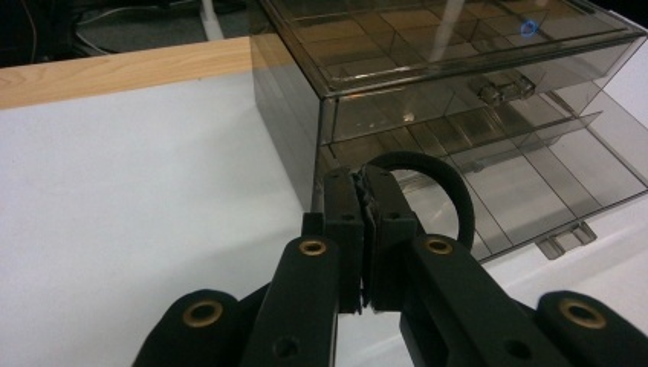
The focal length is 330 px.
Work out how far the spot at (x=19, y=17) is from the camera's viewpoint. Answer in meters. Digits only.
1.034

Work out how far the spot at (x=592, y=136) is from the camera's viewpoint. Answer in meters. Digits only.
0.248

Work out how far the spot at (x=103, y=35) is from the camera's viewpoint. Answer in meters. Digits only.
1.493

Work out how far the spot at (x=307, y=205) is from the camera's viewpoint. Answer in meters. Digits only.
0.213

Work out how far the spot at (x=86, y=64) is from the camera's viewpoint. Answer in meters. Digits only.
0.341

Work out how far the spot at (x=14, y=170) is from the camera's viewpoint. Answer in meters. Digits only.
0.232

